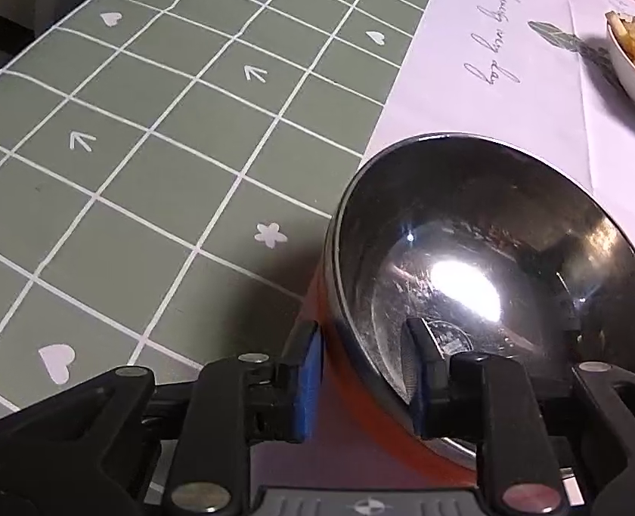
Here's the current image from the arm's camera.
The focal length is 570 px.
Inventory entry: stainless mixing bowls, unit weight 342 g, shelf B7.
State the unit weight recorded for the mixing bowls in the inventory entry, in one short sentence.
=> The recorded unit weight is 342 g.
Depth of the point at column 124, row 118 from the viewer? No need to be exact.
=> 10 in
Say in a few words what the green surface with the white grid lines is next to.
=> A pale sheet with dark cursive writing
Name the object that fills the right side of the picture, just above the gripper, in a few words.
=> A shiny metal bowl
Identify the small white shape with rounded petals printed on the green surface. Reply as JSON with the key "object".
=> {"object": "flower"}
